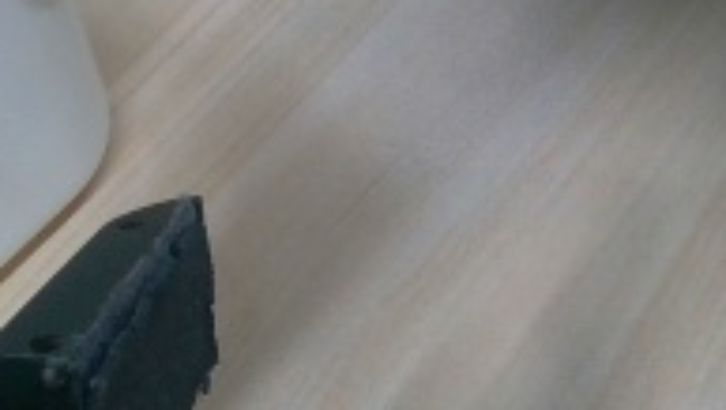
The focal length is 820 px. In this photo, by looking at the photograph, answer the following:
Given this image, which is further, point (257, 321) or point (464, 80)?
point (464, 80)

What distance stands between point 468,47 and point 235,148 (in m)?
0.06

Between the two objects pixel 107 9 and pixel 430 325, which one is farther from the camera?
pixel 107 9

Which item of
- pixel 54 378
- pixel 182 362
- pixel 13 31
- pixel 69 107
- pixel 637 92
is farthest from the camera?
pixel 637 92

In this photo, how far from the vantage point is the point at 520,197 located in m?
0.17

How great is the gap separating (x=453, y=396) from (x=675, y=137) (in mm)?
75

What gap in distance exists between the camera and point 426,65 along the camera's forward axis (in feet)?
0.60

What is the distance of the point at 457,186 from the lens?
168 mm

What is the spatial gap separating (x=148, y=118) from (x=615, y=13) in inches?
4.30

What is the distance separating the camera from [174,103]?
18.1 centimetres

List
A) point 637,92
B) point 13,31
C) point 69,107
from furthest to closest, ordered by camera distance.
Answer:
point 637,92, point 69,107, point 13,31

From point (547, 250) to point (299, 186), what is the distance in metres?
0.05

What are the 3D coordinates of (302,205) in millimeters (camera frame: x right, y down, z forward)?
(-12, 0, 168)

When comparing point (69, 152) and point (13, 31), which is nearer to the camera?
point (13, 31)

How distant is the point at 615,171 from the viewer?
0.553 ft

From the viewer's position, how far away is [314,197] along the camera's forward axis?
16.8cm

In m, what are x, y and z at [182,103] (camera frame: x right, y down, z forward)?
(-0.039, -0.022, 0.181)

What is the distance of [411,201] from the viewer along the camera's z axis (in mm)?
167

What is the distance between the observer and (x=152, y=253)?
0.08 m

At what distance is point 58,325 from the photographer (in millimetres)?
71

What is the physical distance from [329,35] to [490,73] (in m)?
0.04

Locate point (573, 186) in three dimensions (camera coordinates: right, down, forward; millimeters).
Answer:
(44, -4, 167)

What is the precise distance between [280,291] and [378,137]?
40 millimetres
